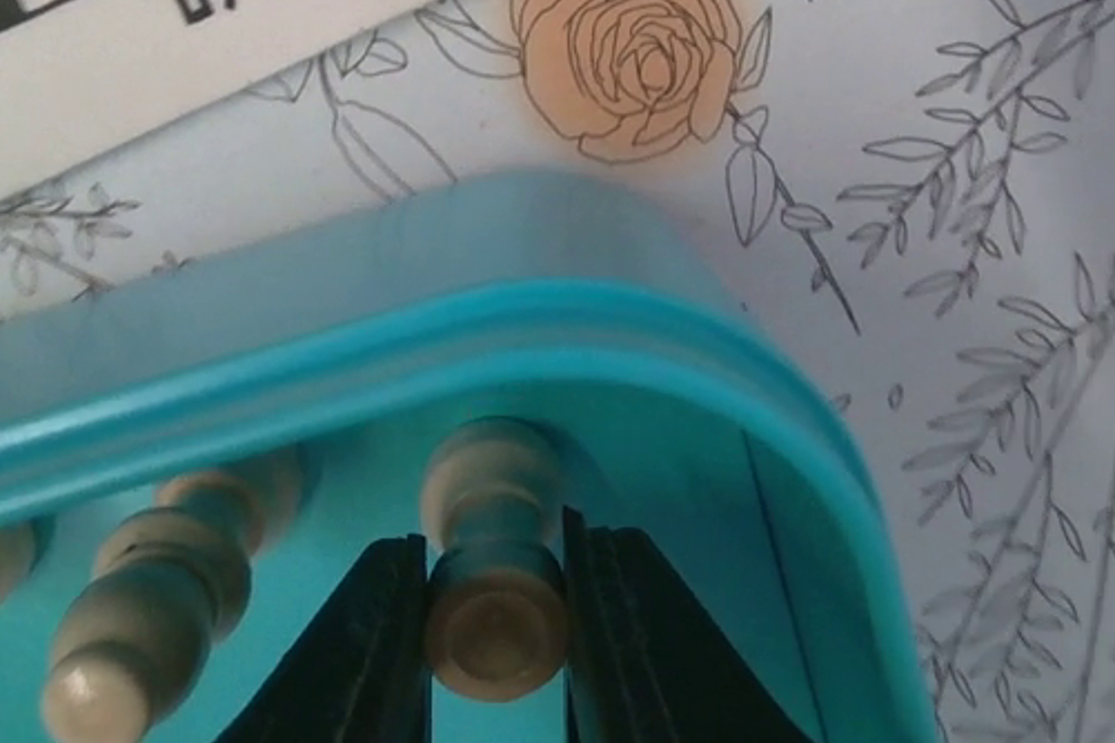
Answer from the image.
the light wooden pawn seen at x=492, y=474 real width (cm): 1.0
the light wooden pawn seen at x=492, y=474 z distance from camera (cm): 10.1
